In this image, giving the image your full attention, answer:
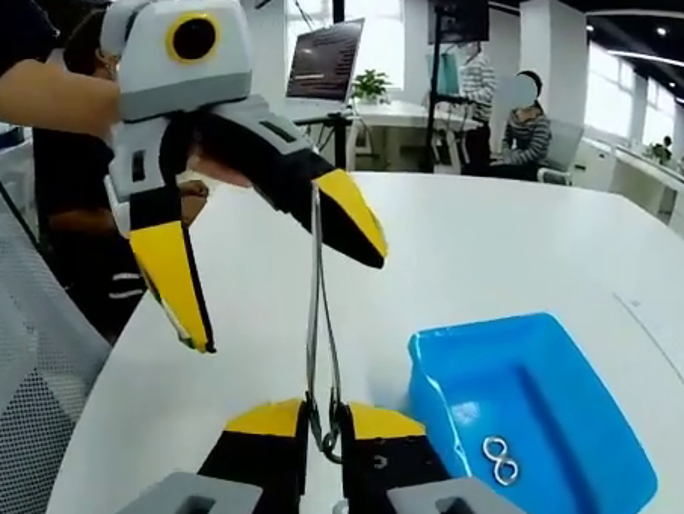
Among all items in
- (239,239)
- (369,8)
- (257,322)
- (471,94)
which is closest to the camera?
(257,322)

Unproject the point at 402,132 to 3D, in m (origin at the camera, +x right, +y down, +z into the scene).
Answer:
(0.565, -1.150, 2.760)

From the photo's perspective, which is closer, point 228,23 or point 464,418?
point 228,23

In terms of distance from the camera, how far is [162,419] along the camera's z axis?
0.176 m

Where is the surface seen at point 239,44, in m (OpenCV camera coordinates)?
(-0.053, -0.114, 0.137)

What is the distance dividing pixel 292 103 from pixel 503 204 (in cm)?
62.3

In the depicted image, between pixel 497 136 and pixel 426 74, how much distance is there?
209.9 centimetres

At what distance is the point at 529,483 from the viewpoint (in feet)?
0.451

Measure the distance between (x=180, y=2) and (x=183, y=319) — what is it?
0.488ft

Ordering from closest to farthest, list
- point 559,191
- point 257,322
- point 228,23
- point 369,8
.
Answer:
point 228,23 < point 257,322 < point 559,191 < point 369,8

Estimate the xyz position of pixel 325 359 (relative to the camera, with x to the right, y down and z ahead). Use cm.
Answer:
(-1.3, 7.9, 24.0)

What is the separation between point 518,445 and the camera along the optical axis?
0.163m

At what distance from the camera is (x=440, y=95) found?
1.612 meters

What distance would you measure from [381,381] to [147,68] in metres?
0.246

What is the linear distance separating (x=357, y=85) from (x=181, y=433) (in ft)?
10.462

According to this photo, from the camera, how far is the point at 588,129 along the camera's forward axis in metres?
3.229

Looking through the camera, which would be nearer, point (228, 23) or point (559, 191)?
point (228, 23)

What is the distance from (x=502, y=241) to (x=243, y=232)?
36.6cm

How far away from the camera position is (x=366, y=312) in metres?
0.290

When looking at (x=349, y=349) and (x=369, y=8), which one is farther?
(x=369, y=8)

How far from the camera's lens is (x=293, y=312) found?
0.287 meters

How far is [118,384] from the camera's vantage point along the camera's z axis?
0.193 meters

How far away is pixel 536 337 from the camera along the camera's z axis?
0.677 feet
